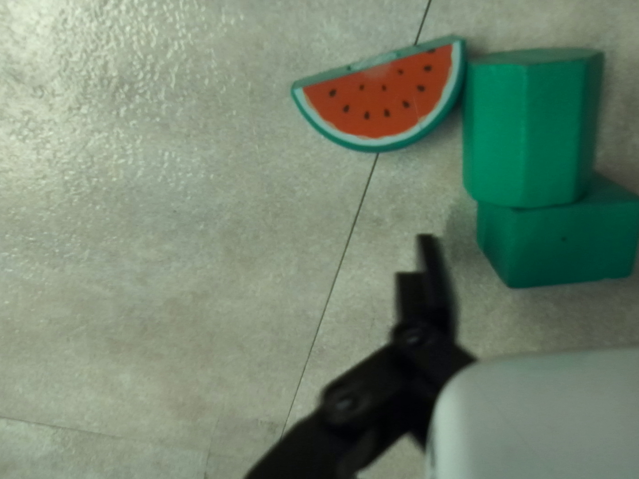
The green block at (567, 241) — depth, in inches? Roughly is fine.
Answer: 6 in
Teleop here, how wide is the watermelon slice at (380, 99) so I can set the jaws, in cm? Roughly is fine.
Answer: 3 cm
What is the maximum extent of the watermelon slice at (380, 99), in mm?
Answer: 47 mm
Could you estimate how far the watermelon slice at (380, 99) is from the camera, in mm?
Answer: 138 mm
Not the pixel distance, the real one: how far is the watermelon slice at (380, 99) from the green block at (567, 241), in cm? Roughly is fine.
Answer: 7 cm
